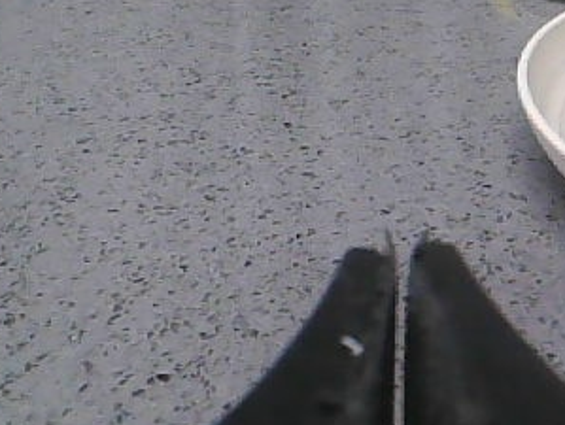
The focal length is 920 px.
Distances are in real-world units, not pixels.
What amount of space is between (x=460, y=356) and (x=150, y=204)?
0.201 metres

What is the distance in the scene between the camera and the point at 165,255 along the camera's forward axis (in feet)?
0.849

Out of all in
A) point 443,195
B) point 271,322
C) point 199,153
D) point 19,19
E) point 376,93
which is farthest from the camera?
point 19,19

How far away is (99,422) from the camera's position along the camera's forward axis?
0.694 feet

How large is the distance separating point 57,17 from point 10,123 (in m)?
0.100

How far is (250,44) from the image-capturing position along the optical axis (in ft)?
1.238

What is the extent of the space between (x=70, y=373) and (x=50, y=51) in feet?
0.634

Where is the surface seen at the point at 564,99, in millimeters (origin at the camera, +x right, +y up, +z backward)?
(92, 36, -294)

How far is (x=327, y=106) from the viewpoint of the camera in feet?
1.068

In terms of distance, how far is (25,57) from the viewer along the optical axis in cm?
38.1

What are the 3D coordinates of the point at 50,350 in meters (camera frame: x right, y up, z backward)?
(-0.053, -0.031, -0.232)

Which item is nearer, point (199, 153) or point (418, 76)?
point (199, 153)

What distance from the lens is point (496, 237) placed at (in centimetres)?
25.2

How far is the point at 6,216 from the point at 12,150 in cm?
4.1

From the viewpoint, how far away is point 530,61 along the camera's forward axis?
0.282 metres

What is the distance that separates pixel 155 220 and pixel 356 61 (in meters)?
0.120

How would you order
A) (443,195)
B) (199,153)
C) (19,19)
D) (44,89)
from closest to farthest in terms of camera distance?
(443,195)
(199,153)
(44,89)
(19,19)

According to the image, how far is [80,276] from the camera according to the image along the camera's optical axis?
255 mm

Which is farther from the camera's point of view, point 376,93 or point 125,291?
point 376,93

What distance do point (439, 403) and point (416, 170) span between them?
0.655 ft

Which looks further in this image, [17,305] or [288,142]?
[288,142]

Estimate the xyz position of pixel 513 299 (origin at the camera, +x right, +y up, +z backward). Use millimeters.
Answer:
(57, -22, -230)

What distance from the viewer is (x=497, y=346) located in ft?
0.295
